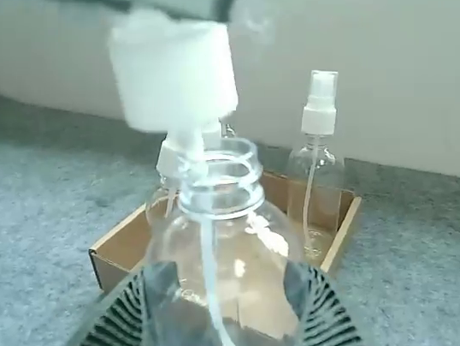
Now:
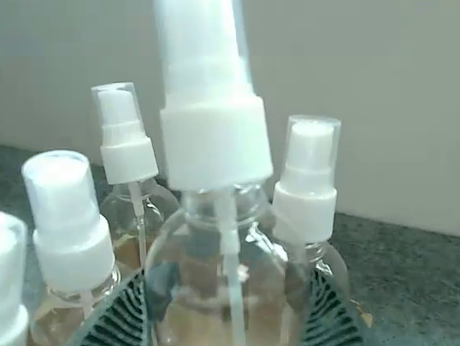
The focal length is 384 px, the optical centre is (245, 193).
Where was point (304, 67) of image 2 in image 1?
[324, 49]
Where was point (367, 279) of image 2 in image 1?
[365, 196]
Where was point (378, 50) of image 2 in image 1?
[375, 36]
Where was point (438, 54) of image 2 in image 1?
[416, 38]
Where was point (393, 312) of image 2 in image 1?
[381, 213]
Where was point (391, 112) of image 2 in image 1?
[385, 80]
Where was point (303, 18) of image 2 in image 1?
[323, 15]
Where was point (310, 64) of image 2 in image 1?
[328, 47]
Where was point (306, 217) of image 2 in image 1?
[319, 123]
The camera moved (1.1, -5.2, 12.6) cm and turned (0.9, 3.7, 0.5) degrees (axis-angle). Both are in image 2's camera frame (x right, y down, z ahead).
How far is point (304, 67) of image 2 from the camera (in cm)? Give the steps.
Match in image 1: (324, 49)
Lens distortion: small
Corrected for the turn = (324, 49) rotated by (-0.9, -3.7, -0.5) degrees = (297, 57)
Disparity in y = 57 − 67 = -10 px
Pixels from centre = 57 − 193 = -136 px
Depth = (focal length × move down − pixels from centre × move ahead) / disparity = (384 × (-5.2) − (-136) × 12.6) / (-10) = (-1996.8 − (-1713.6)) / (-10) = -283.2 / (-10) = 28.3 cm
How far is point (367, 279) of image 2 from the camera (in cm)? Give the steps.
Match in image 1: (365, 196)
Lens distortion: small
Corrected for the turn = (365, 196) rotated by (-0.9, -3.7, -0.5) degrees = (338, 201)
Disparity in y = 201 − 279 = -78 px
Pixels from centre = 201 − 193 = 8 px
Depth = (focal length × move down − pixels from centre × move ahead) / disparity = (384 × (-5.2) − 8 × 12.6) / (-78) = (-1996.8 − 100.8) / (-78) = -2097.6 / (-78) = 26.9 cm
